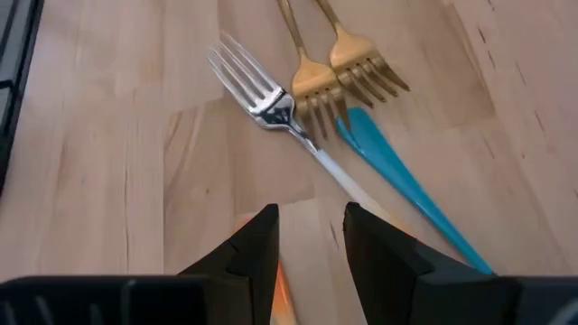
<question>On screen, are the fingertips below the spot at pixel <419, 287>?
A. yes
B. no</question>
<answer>B</answer>
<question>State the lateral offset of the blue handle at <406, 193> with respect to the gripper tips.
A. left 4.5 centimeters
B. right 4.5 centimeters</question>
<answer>B</answer>
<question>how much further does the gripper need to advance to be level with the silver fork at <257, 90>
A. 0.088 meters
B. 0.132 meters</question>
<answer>A</answer>
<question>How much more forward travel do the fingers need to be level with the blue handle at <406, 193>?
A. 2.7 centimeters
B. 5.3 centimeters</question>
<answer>A</answer>
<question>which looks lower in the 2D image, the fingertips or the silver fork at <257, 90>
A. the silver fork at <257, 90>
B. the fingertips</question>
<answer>B</answer>
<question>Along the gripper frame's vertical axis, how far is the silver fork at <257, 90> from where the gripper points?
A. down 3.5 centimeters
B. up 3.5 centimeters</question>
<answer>B</answer>
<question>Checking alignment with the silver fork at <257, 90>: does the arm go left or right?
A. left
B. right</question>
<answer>A</answer>
